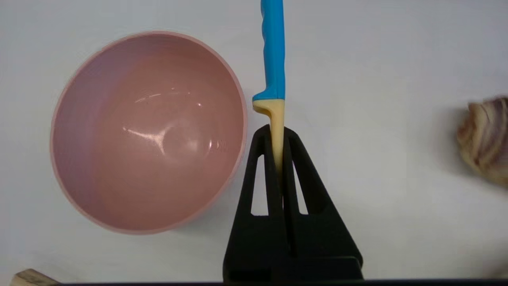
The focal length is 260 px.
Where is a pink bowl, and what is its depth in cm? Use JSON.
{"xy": [146, 131], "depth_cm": 24.5}
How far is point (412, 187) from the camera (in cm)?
23.2
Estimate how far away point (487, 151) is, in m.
0.20
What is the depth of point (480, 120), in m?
0.20
